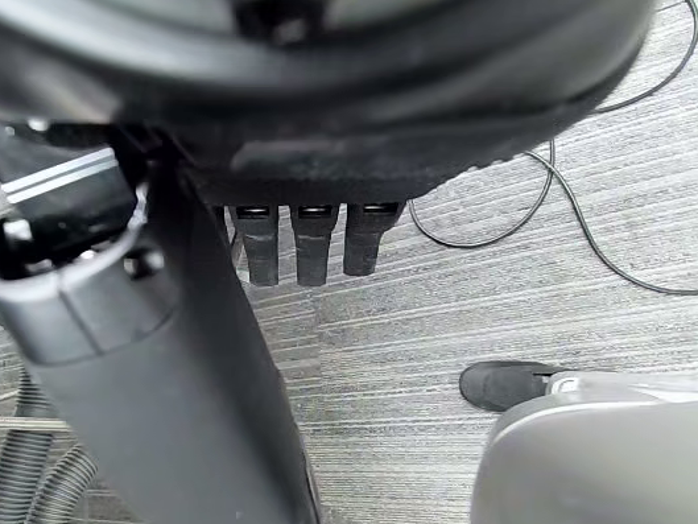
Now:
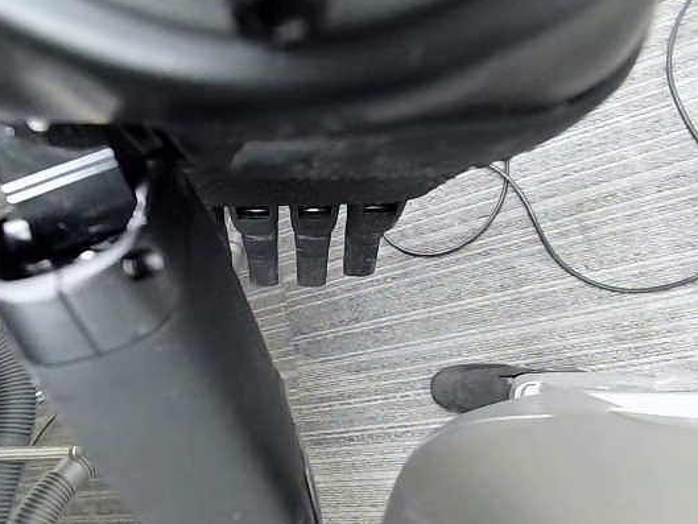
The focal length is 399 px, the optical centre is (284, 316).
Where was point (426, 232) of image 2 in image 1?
[463, 223]
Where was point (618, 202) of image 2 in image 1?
[669, 199]
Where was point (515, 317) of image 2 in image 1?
[552, 314]
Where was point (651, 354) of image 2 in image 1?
[694, 359]
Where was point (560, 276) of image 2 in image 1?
[603, 274]
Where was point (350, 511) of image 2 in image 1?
[368, 502]
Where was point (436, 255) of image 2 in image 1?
[472, 246]
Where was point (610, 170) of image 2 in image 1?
[662, 165]
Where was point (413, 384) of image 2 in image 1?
[441, 378]
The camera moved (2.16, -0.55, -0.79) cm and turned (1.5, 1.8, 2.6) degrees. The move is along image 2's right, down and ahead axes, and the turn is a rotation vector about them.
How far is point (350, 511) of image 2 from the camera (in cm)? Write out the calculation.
In image 1: (368, 502)
Lens distortion: small
Corrected for the turn = (368, 502) rotated by (-1.5, -1.8, -2.6) degrees = (365, 510)
Disparity in x = 365 - 350 = 15 px
Pixels from centre = 365 - 284 = 81 px
Depth = (focal length × move right - pixels from centre × move ahead) / disparity = (399 × 2.16 - 81 × (-0.79)) / 15 = (861.84 - (-63.99)) / 15 = 925.83 / 15 = 61.7 cm
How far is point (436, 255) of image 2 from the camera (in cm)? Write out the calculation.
In image 1: (472, 246)
Lens distortion: small
Corrected for the turn = (472, 246) rotated by (-1.5, -1.8, -2.6) degrees = (453, 250)
Disparity in x = 453 - 436 = 17 px
Pixels from centre = 453 - 284 = 169 px
Depth = (focal length × move right - pixels from centre × move ahead) / disparity = (399 × 2.16 - 169 × (-0.79)) / 17 = (861.84 - (-133.51)) / 17 = 995.35 / 17 = 58.6 cm
